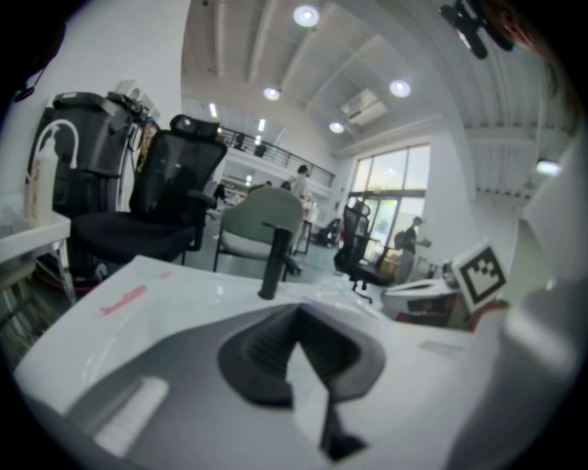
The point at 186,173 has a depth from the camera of 0.64 m.
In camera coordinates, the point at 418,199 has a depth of 3.10 m.
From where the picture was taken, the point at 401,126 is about 2.94 m away.
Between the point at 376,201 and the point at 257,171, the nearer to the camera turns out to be the point at 376,201.
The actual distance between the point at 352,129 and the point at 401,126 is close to 2.15 m.
